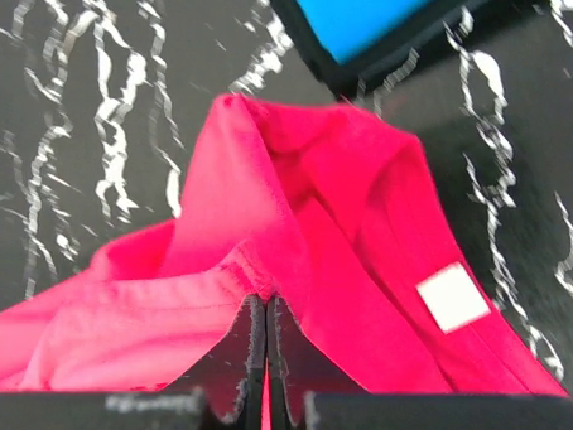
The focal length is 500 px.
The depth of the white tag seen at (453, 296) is 243 mm.
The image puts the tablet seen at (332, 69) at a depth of 283 mm.
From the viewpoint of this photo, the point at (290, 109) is 276 mm away.
